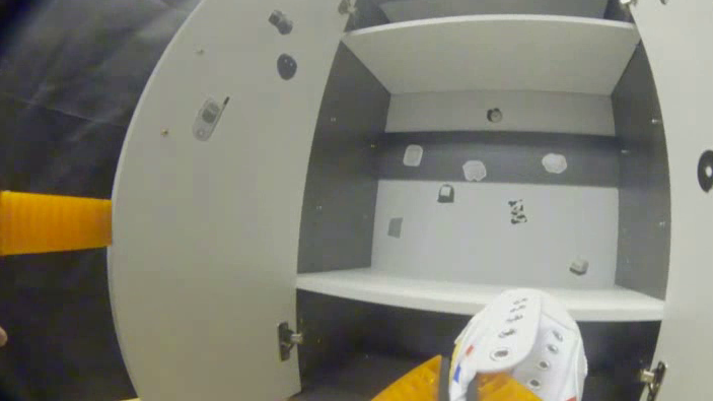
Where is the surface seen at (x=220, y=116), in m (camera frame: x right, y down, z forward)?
(-0.149, -0.099, 0.313)

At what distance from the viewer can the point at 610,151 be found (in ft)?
1.58

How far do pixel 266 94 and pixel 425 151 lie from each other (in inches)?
15.59

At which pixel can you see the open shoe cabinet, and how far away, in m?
[503, 53], 0.474 m

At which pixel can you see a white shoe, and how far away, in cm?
(525,341), 11.5 cm

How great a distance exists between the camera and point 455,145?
2.095ft

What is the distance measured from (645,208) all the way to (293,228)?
50.2 cm

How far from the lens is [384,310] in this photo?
2.039 feet

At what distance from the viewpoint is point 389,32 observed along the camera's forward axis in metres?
0.48

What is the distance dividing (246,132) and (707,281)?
490 mm

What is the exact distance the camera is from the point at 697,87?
156 mm

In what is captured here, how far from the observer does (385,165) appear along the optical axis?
2.309ft

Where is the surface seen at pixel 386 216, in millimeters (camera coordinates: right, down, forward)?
(64, 39, 684)

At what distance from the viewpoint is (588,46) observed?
1.223 ft

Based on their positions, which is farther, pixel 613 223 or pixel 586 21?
pixel 613 223

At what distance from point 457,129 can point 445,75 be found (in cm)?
13.3

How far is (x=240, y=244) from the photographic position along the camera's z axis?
0.35 m

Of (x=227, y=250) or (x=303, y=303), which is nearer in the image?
(x=227, y=250)

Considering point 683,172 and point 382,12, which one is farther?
point 382,12
